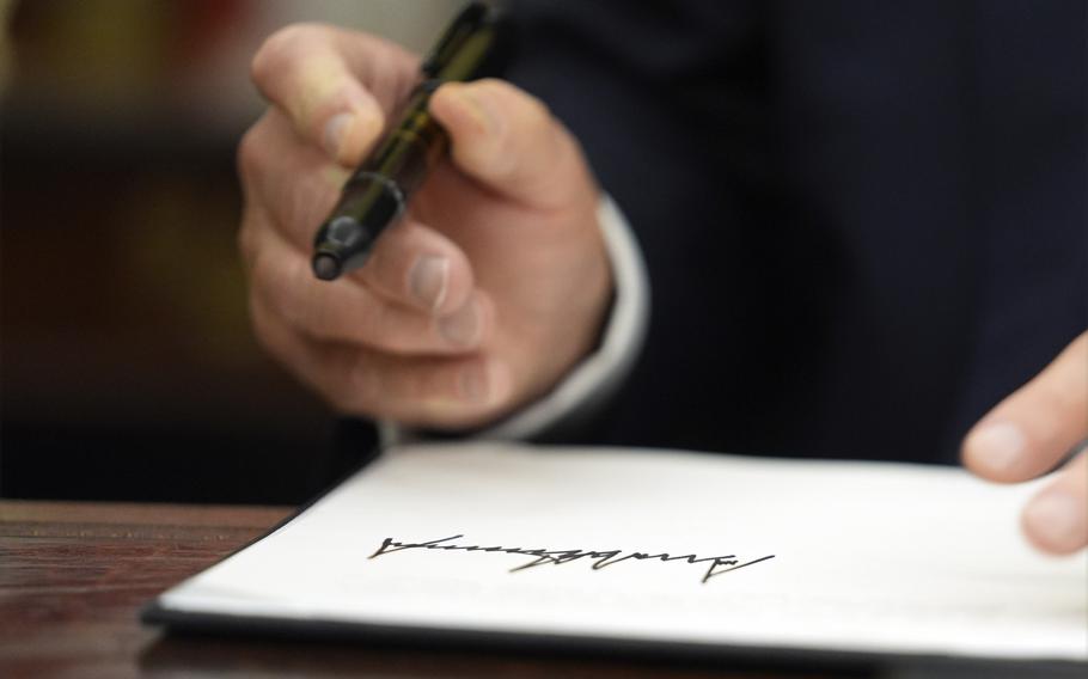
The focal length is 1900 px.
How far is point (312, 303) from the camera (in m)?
0.565
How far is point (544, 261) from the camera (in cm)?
60.9
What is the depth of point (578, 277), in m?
0.626
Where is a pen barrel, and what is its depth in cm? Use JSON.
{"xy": [384, 184], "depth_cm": 49.0}
